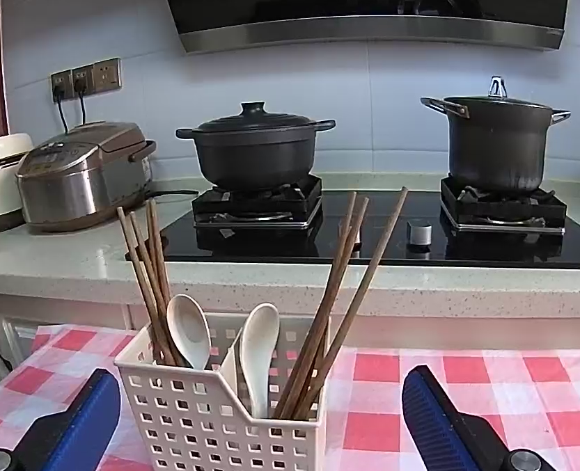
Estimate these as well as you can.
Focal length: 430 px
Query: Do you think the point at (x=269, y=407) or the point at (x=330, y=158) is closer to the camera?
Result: The point at (x=269, y=407)
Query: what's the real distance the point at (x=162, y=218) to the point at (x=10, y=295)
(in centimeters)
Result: 35.2 centimeters
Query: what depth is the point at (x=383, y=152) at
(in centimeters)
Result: 104.4 centimeters
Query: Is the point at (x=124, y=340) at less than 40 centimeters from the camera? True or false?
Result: False
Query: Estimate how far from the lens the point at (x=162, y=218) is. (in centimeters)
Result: 87.5 centimeters
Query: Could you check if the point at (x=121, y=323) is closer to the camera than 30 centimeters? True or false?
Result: False
